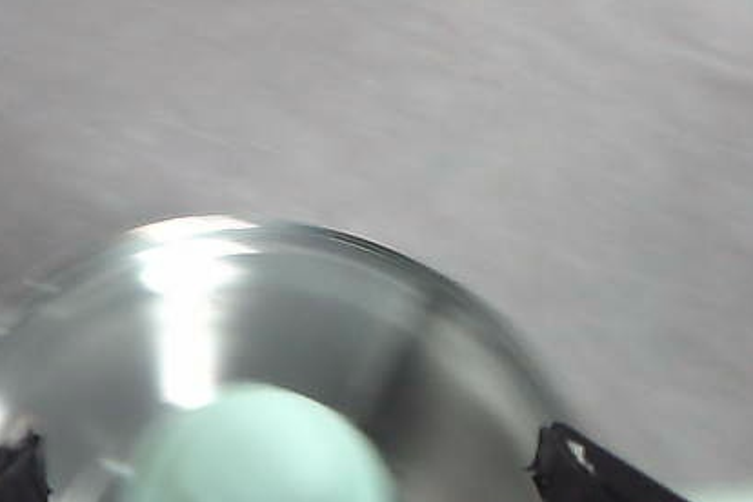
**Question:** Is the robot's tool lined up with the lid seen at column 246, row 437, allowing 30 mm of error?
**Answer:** yes

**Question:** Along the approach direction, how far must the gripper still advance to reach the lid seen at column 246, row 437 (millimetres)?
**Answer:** about 19 mm

